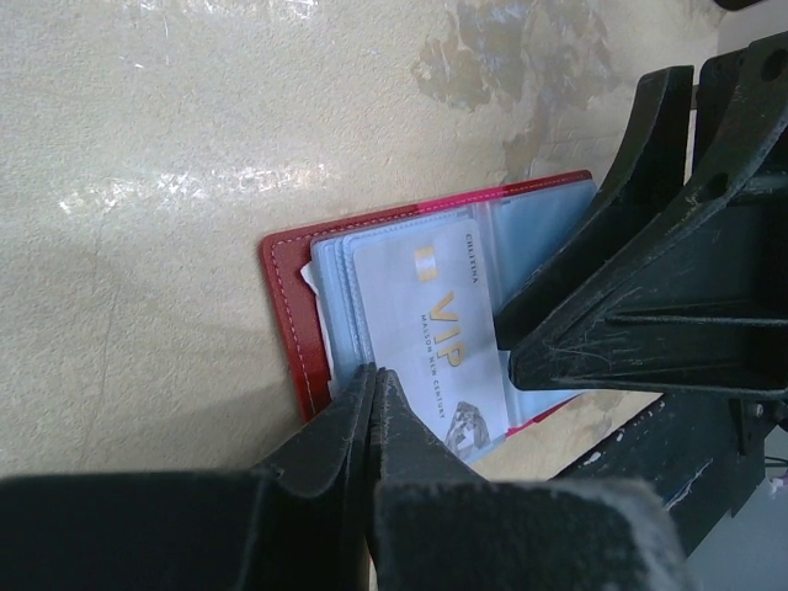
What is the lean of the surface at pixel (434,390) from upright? 88°
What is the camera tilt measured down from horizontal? 56°
